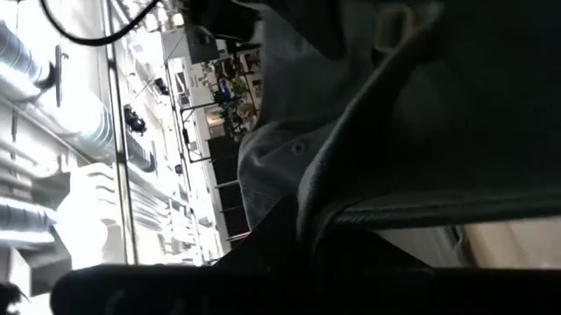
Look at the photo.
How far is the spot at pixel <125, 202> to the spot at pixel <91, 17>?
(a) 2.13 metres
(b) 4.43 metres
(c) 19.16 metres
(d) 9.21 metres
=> a
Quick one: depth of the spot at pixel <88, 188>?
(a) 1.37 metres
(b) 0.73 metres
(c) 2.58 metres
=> c
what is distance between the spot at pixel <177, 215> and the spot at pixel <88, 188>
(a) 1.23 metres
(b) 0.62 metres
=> a
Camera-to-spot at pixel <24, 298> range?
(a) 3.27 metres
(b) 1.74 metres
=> b
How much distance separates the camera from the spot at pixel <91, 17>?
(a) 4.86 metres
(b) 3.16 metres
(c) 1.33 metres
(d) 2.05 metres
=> b
